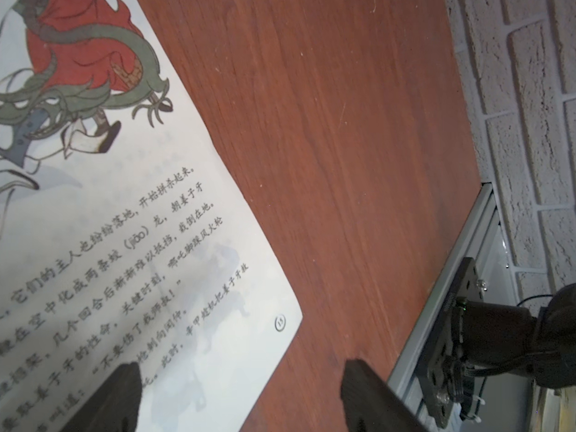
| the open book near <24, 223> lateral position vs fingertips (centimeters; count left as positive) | 7.2 |
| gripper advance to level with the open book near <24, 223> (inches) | 0.9 |
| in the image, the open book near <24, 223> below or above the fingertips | above |
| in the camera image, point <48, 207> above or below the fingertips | above |
